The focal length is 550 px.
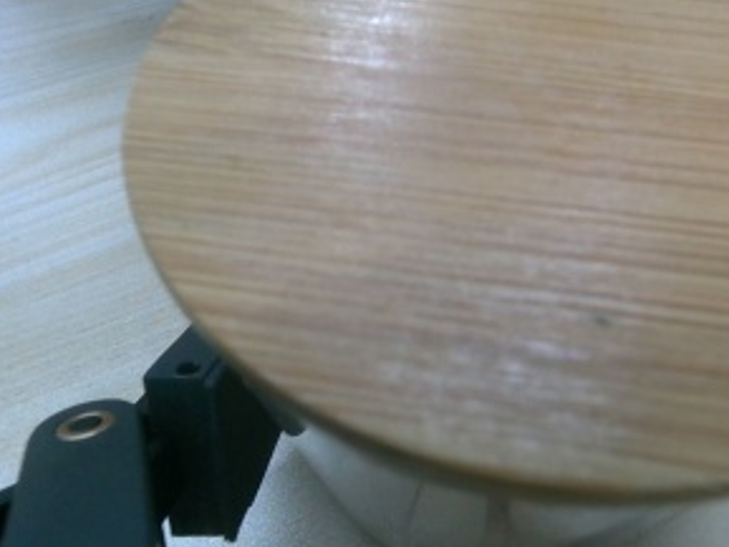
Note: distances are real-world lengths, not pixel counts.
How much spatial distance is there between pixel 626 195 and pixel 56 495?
0.071 meters

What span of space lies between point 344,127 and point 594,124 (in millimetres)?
30

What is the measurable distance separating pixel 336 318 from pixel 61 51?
0.806ft

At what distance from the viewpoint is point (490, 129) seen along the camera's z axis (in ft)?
0.210

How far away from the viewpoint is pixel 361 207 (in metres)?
0.061

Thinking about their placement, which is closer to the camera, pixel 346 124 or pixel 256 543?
pixel 346 124

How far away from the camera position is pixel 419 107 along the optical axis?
0.066 m

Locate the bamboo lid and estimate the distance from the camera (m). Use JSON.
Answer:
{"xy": [558, 215], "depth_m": 0.058}

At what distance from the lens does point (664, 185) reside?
0.058 metres

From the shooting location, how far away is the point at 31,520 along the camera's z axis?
61 mm

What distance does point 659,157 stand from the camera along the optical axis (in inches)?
2.37

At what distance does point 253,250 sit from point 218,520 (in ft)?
0.150

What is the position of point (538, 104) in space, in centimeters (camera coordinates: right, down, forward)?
(2.1, -2.1, 6.5)

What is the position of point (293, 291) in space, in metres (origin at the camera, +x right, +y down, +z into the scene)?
(-0.007, 0.002, 0.056)

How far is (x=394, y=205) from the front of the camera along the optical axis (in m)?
0.060

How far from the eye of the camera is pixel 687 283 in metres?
0.052

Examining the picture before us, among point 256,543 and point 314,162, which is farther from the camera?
point 256,543

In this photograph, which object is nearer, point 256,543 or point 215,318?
point 215,318
